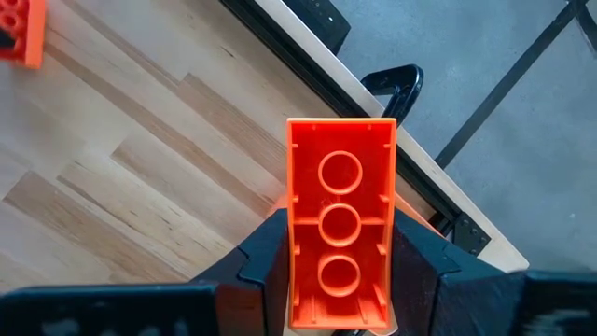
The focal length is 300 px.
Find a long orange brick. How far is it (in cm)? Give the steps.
Position in the image: (340, 247)
Opposite edges: (288, 224), (393, 224)
Apparent size = 393 - 288 = 105 px
Actual size: about 3.1 cm
Depth = focal length * actual size / apparent size = 300 * 3.1 / 105 = 8.9 cm
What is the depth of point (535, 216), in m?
1.59
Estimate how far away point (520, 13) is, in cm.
137.2
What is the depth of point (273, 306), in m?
0.07
